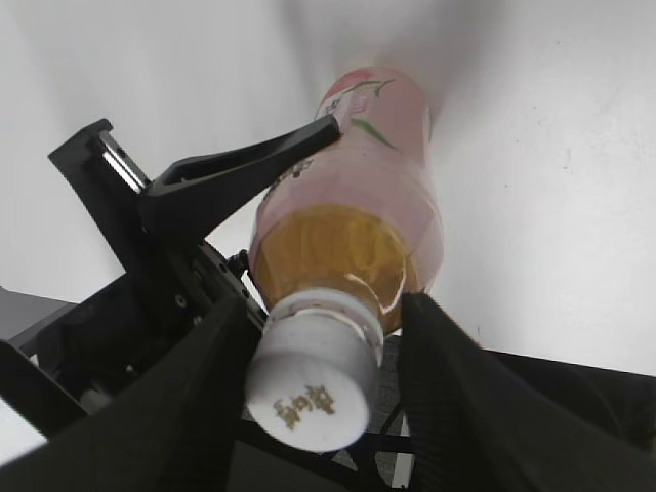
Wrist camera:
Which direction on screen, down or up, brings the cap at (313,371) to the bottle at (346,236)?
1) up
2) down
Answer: 1
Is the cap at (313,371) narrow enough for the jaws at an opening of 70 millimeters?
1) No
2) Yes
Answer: 2
